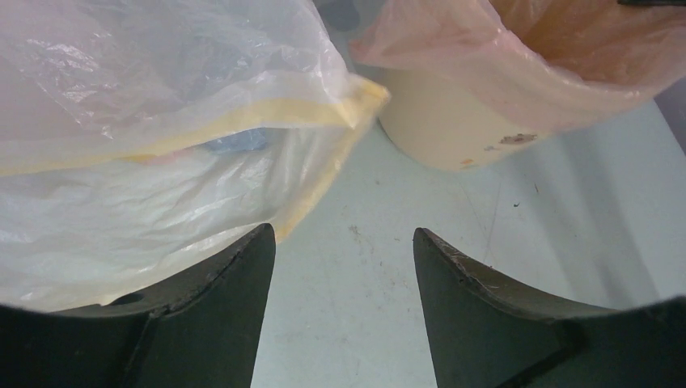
- Work out how far the bin at pixel (x=441, y=130) is from the camera's viewpoint.
A: 378 mm B: 211 mm
- A
- Can you tell if the spot at (x=185, y=174) is more than 700 mm away from the camera?
A: Yes B: No
- B
- Now find how far the bin at pixel (x=441, y=130) is from the bag at pixel (x=485, y=56).
A: 217 mm B: 129 mm
- B
- Could you estimate how far the bag at pixel (x=485, y=56) is from the camera?
A: 1037 mm B: 252 mm C: 647 mm D: 404 mm
- B
